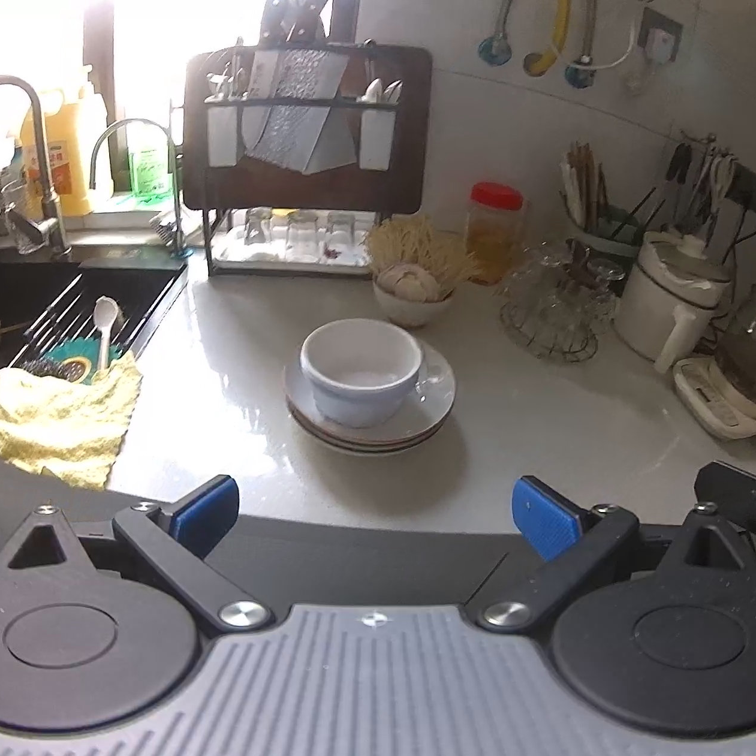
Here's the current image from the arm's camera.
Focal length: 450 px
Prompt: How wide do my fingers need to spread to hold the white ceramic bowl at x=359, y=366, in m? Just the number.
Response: 0.115

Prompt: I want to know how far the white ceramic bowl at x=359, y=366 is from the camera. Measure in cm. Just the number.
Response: 50.4

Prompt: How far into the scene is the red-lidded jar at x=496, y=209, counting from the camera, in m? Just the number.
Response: 0.700

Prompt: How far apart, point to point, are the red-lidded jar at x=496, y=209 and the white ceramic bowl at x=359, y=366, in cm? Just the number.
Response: 39.7

